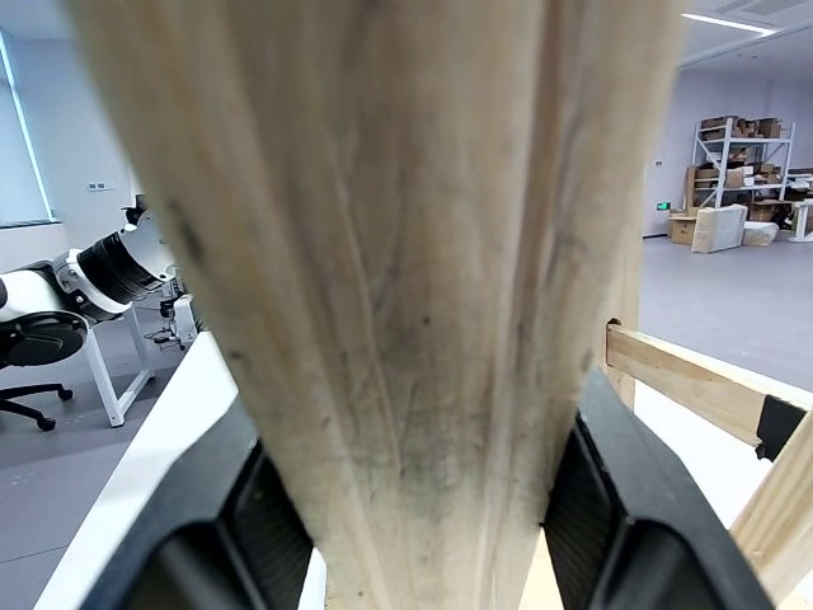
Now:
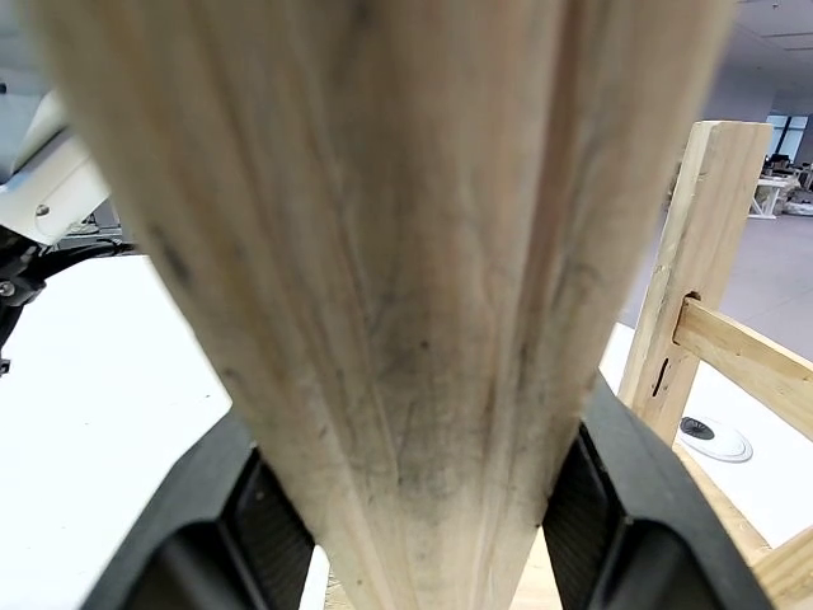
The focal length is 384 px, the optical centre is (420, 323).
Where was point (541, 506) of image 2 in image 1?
on the gripper
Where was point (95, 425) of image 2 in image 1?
hidden
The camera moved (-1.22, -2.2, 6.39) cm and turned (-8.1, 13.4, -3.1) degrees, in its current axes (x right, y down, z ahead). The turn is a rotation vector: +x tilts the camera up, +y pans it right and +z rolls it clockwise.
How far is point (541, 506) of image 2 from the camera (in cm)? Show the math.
Same point in image 1: it moves with the camera, so can't triangulate
Estimated depth ≈ 6.9 cm
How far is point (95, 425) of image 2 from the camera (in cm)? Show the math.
Same point in image 1: hidden, so can't triangulate
Estimated depth ≈ 31.3 cm
